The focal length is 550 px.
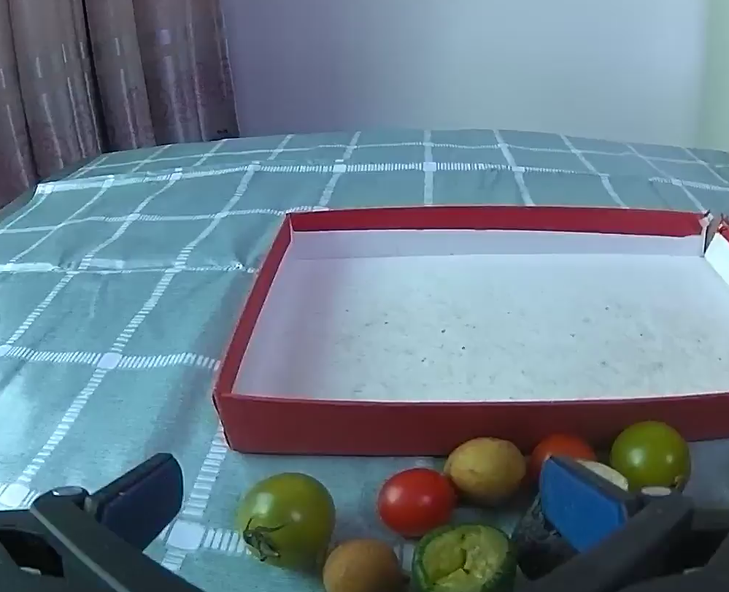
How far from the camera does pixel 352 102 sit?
1277 mm

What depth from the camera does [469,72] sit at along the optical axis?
114.3 cm

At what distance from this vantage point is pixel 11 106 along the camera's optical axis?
77.4 centimetres

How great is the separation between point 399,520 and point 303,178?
0.414 m

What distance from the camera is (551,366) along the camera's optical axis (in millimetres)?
272

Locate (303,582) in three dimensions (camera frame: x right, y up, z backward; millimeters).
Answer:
(-22, -102, -174)

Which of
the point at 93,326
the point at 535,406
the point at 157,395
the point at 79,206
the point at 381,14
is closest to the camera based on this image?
the point at 535,406

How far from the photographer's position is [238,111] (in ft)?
4.571

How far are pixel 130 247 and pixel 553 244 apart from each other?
1.097 feet

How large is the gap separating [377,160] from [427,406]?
424 mm

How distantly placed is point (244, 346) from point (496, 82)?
1.069 metres

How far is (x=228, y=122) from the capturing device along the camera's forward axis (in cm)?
139.8

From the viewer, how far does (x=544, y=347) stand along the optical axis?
28.5 cm

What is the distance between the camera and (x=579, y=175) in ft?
1.741

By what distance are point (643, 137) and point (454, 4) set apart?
0.511 m

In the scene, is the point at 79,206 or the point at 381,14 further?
the point at 381,14

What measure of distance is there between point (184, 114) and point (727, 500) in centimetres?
133.9

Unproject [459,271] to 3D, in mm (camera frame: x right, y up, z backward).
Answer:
(63, 16, -358)

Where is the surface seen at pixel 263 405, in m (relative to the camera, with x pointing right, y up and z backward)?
(-0.041, -0.044, -0.216)

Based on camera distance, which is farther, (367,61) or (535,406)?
(367,61)

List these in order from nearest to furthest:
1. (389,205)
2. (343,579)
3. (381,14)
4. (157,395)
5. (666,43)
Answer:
(343,579)
(157,395)
(389,205)
(666,43)
(381,14)

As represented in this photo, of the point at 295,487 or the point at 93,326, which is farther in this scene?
the point at 93,326

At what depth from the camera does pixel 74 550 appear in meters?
0.070
